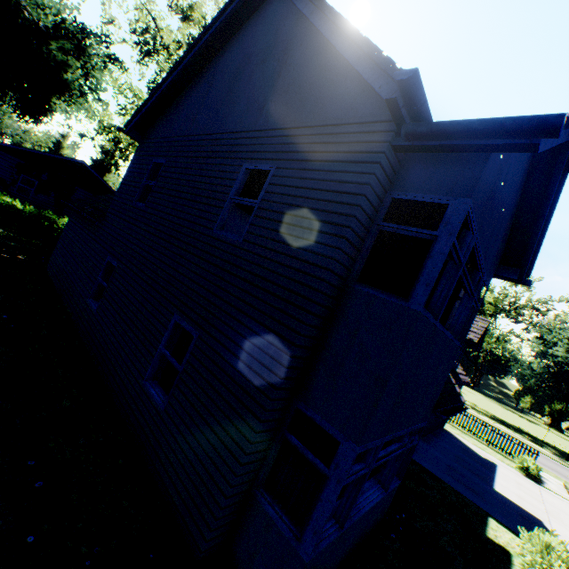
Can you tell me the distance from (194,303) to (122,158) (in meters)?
50.2

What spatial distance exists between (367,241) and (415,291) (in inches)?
42.6

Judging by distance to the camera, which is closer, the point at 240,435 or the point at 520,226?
the point at 240,435

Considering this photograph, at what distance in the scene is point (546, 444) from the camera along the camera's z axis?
115ft

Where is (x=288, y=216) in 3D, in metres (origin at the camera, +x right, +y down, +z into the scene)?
(0.07, -1.15, 4.82)

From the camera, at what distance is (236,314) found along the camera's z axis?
4.89 meters

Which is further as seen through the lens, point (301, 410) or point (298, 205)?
point (298, 205)

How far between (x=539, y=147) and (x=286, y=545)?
18.8 feet

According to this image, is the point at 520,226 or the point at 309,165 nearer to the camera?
the point at 309,165

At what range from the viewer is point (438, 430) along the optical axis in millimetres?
17469

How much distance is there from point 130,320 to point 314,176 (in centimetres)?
568

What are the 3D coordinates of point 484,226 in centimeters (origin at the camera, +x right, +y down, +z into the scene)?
(325, -95, 463)

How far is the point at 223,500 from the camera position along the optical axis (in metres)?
3.99

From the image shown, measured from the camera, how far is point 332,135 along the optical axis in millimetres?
4730

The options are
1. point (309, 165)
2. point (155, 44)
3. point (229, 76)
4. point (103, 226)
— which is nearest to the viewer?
point (309, 165)

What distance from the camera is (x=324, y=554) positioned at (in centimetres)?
409

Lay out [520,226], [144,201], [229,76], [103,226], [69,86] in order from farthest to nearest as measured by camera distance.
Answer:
[69,86], [144,201], [103,226], [229,76], [520,226]

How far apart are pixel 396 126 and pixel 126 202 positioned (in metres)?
9.05

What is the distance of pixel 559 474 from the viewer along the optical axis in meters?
20.8

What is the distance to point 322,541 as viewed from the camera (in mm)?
3969

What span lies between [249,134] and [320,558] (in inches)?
301

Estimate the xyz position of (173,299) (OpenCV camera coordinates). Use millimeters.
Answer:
(-2421, 321, 6223)

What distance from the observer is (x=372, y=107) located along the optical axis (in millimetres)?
4398
